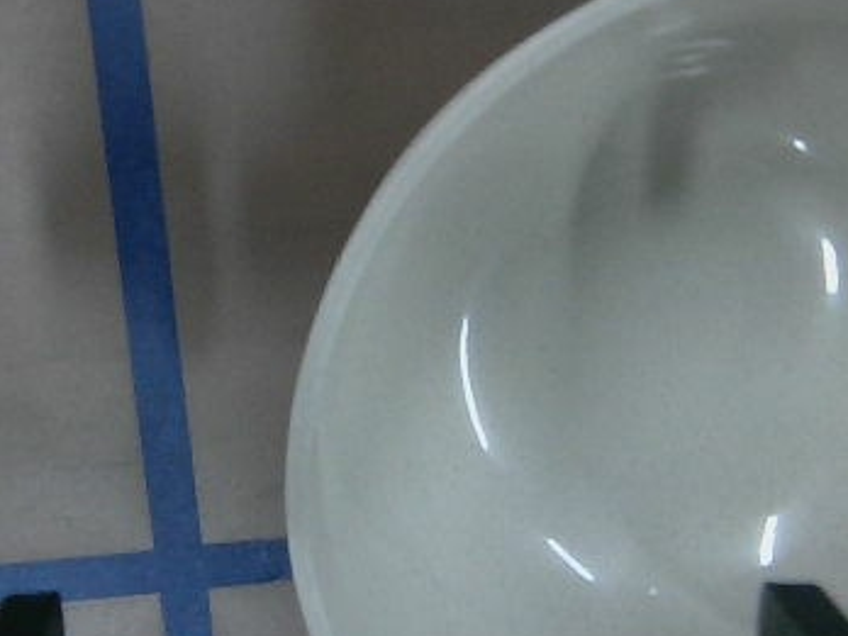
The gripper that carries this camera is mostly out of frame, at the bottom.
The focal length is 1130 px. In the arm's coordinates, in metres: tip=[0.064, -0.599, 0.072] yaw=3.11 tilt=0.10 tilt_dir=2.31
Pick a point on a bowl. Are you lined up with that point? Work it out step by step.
Bowl: at (707, 313)
Spot straight below the gripper: (354, 424)
Offset right in the picture ≈ 0.070 m
Offset up in the picture ≈ 0.022 m
Picture right, in the arm's axes = (cos(yaw), sin(yaw)) = (cos(3.11), sin(3.11)) = (-1.000, 0.032)
Picture up, in the arm's axes = (-sin(yaw), cos(yaw)) = (-0.032, -1.000)
Move = offset right * picture right + offset up * picture up = 0.070 * (-1.000, 0.032) + 0.022 * (-0.032, -1.000) = (-0.071, -0.020) m
Target = tip + move = (0.064, -0.599) + (-0.071, -0.020) = (-0.007, -0.619) m
Length of the move = sqrt((-0.071)^2 + (-0.020)^2) = 0.074 m
Lined up (within 0.02 m)? 0.074 >= 0.02, so no
